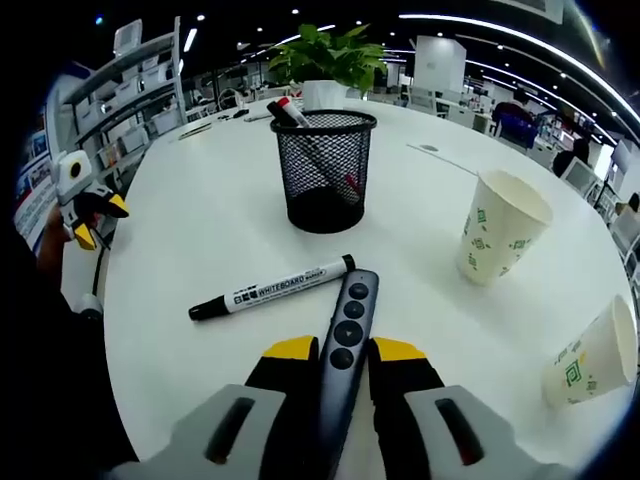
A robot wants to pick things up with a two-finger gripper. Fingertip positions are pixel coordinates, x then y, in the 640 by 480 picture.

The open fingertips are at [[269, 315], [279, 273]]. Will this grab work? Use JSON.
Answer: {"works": true}

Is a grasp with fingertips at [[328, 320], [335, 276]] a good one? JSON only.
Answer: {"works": false, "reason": "finger_hits_object"}

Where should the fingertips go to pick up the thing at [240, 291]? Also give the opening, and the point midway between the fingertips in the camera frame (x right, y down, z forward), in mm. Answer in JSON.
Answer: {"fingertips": [[265, 276], [276, 314]], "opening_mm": 35, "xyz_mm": [-49, 36, 145]}

